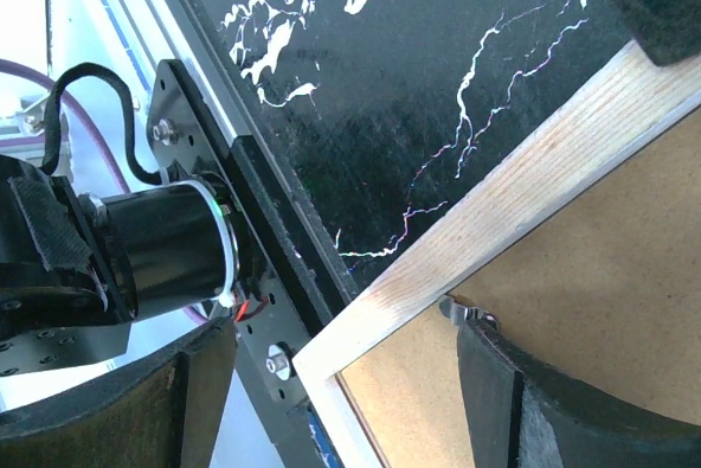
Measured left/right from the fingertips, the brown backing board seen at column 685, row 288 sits 2.9 in right.
